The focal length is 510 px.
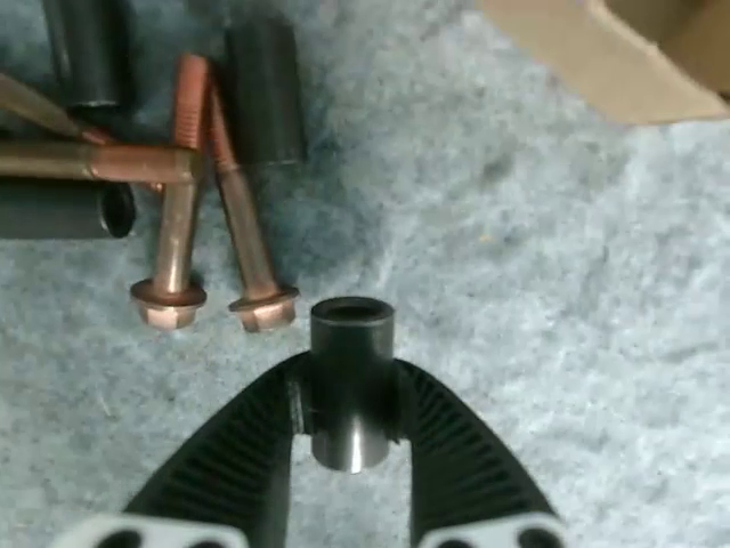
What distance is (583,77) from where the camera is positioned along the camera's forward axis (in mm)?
128

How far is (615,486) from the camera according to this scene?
170 mm

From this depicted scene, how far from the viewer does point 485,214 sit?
0.151m

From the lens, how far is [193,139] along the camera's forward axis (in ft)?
0.454

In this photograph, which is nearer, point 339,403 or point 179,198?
point 339,403

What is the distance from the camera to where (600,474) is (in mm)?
169

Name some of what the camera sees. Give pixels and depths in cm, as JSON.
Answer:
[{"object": "box", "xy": [582, 62], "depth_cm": 12.0}, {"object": "black sleeve", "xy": [350, 344], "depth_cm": 10.8}]

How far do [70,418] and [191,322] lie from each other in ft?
0.198

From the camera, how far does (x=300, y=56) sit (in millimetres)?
144

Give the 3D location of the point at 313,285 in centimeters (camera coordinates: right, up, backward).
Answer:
(-2.1, -0.4, -15.8)

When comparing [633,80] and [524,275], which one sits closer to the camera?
[633,80]

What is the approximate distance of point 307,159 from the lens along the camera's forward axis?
0.491 feet

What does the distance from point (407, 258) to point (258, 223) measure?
0.148ft

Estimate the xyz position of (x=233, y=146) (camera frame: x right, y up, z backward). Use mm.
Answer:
(-40, 35, -141)

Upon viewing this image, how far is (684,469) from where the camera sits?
168 mm

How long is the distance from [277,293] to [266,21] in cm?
7.2

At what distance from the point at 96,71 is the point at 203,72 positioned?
28 millimetres
